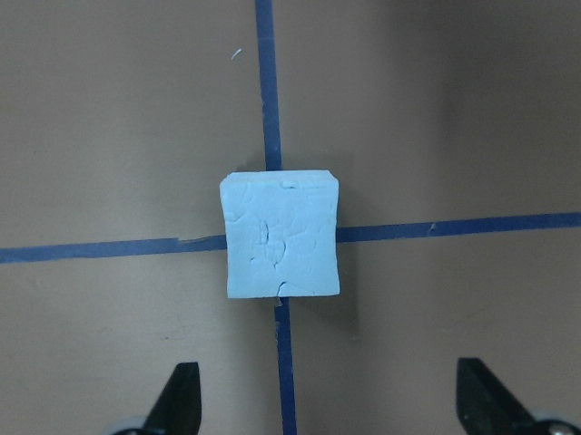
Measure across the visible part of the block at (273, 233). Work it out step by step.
True span ~ 5.4 cm
Edges: (226, 235), (335, 232)
Apparent span = sqrt((335 - 226)**2 + (235 - 232)**2) = 109 px
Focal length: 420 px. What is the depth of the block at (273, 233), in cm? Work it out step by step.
Distance from the camera = focal length * true span / apparent span = 420 * 5.4 / 109 = 20.8 cm
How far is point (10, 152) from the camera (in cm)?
25.4
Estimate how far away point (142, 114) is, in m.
0.252
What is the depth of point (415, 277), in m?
0.279
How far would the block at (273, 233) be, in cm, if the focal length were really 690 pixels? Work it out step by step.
Distance from the camera = focal length * true span / apparent span = 690 * 5.4 / 109 = 34.2 cm
